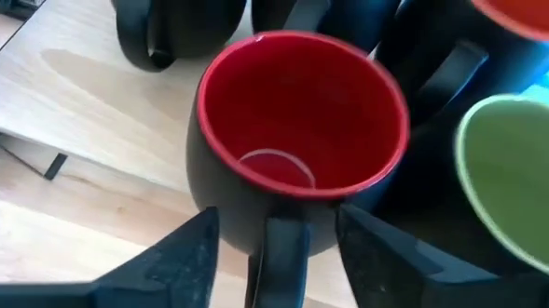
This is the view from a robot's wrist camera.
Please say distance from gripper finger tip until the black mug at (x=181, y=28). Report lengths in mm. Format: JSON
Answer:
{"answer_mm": 160}
